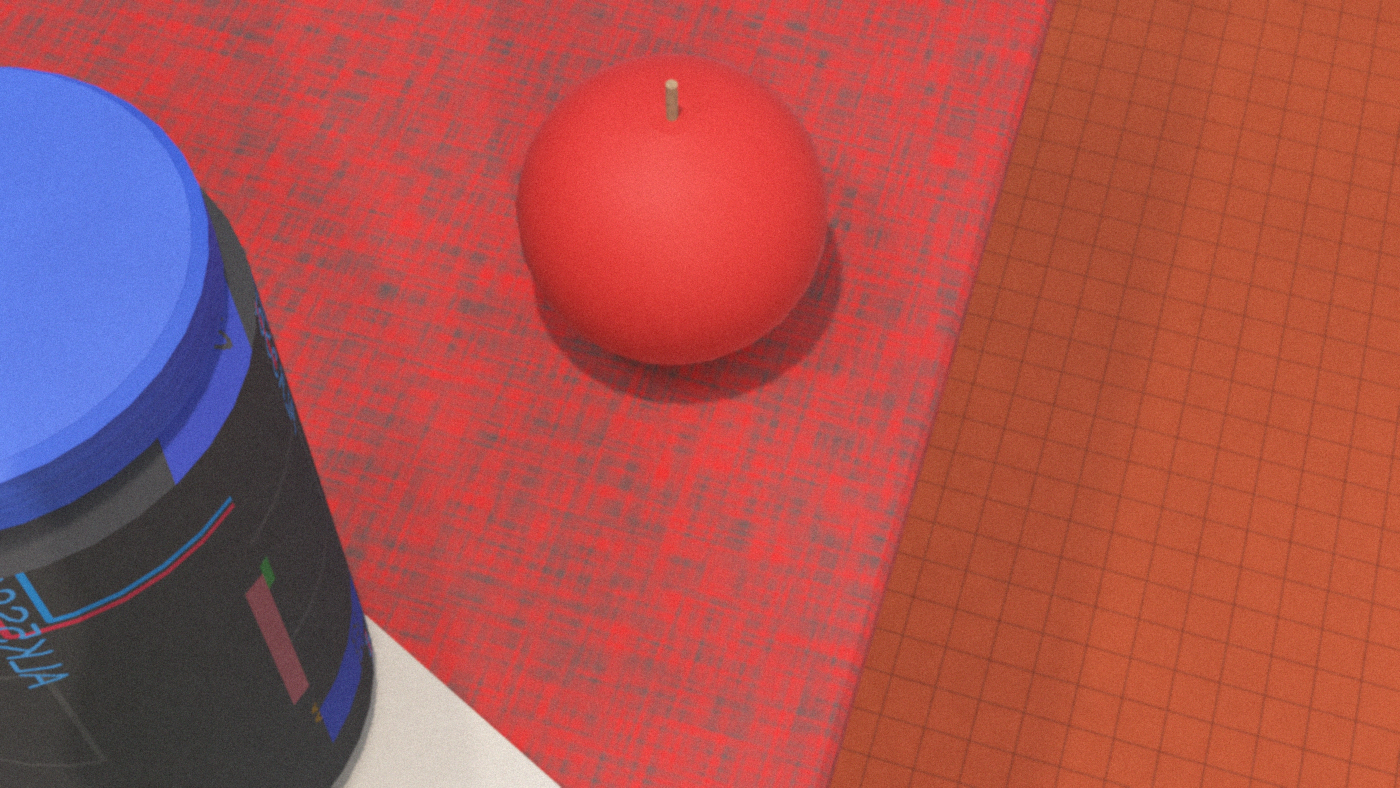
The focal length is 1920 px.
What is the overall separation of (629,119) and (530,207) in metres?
0.03

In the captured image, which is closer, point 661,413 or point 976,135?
point 661,413

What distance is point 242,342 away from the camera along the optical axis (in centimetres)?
28.2

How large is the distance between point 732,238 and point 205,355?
0.15m

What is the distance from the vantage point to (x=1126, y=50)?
132.3cm

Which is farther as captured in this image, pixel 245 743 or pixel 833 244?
pixel 833 244

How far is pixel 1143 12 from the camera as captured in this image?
1.34 m

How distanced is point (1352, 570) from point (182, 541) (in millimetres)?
951

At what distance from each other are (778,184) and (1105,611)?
748mm

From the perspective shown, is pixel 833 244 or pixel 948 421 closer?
pixel 833 244

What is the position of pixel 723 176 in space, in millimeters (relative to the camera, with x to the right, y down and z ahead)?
(5, -45, 396)

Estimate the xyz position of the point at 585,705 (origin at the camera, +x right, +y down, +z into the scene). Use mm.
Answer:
(-24, 65, 399)

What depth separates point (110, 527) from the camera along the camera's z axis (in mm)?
267

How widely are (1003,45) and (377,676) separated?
0.23m

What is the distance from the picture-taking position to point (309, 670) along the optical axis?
0.34 m

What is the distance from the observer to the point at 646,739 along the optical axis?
0.40 metres

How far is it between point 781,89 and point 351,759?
20.2cm

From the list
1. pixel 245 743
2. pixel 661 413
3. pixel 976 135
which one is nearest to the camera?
pixel 245 743

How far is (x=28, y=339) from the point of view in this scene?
0.26 metres

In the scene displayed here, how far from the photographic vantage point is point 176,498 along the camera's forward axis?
0.27 meters

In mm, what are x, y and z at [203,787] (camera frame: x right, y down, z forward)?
(-88, 70, 341)

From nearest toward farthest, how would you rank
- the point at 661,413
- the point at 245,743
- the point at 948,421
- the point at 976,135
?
the point at 245,743 < the point at 661,413 < the point at 976,135 < the point at 948,421

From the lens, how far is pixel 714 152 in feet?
1.30
